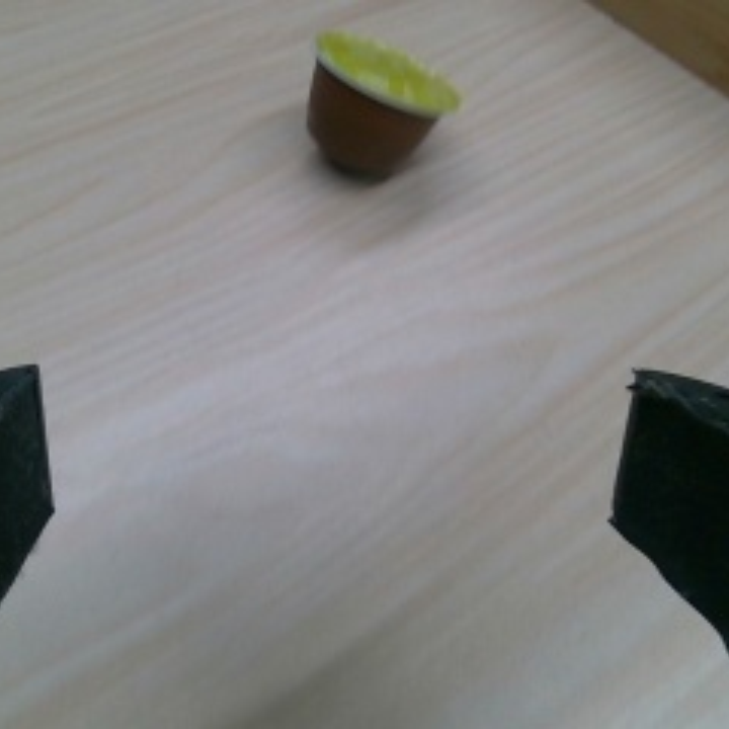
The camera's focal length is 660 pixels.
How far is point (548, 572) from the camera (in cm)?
16.2
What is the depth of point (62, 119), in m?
0.257
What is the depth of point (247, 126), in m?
0.255
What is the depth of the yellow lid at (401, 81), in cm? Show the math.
Real size ≈ 5.3 cm
Endpoints: (318, 39), (456, 109)
Size in the image = √((456 − 318)² + (109 − 39)²) = 155 px
Distance from the camera = focal length × real size / size in the image = 660 × 5.3 / 155 = 22.6 cm
